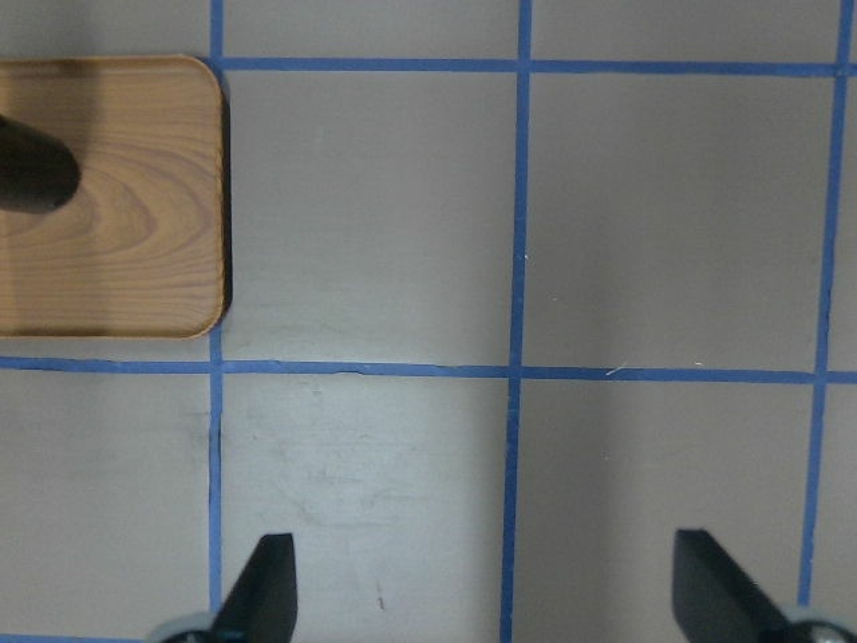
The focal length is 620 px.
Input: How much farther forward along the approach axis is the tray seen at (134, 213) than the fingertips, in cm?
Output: 34.4
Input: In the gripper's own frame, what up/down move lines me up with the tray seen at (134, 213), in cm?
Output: up 10.9
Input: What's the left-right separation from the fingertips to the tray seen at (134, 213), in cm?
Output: left 24.9
